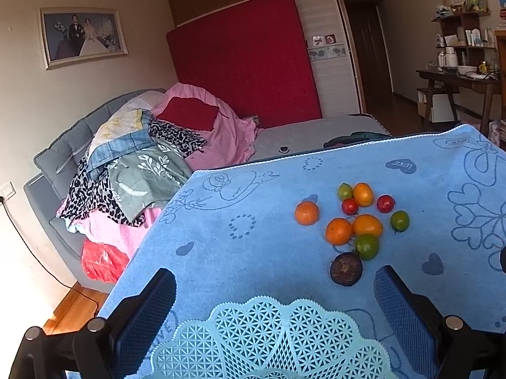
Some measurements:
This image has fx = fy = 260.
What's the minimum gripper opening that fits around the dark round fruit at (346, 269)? approx. 41 mm
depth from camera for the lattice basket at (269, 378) approx. 207 mm
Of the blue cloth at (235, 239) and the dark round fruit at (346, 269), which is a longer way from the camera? the blue cloth
